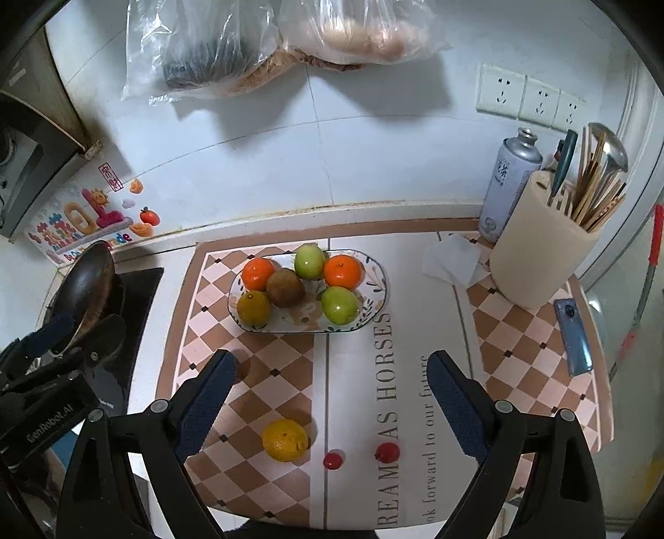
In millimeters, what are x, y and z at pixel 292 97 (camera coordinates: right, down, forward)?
(-57, -279, 313)

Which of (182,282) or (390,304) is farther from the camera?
(182,282)

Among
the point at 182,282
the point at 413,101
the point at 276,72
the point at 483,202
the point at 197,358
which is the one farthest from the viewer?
the point at 182,282

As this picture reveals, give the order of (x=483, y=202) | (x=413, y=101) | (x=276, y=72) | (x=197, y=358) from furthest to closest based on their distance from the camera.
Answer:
1. (x=483, y=202)
2. (x=197, y=358)
3. (x=413, y=101)
4. (x=276, y=72)

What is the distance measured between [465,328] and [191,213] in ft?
1.99

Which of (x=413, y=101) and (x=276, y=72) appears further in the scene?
(x=413, y=101)

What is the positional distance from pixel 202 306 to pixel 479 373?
1.717 ft

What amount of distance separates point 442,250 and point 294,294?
286 millimetres

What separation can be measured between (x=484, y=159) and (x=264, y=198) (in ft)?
1.47

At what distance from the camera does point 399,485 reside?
0.27 metres

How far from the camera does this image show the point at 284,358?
0.40 m

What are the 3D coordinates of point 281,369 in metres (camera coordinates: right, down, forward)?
(-0.078, 0.141, 0.390)

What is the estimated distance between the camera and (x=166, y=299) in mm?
506

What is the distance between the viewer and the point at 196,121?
327 millimetres

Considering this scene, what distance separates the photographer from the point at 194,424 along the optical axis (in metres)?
0.07

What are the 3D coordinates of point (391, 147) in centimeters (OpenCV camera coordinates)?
(10.7, -23.0, 39.1)

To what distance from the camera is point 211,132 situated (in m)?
0.35

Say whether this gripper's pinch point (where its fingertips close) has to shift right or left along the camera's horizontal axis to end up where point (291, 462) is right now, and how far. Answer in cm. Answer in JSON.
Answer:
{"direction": "left", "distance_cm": 5.8}

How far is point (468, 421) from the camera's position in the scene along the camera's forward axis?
69mm

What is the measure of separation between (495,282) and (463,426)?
427 mm

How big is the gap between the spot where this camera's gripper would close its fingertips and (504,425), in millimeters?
90

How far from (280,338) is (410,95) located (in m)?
0.45

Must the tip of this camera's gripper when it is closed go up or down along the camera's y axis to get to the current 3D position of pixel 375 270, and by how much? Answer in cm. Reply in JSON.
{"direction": "up", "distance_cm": 5.4}

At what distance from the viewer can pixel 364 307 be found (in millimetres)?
418

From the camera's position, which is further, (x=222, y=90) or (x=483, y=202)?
(x=483, y=202)

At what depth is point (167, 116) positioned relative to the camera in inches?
12.06

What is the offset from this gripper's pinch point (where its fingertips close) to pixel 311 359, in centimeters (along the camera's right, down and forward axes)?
(-3.1, 8.7, 26.5)
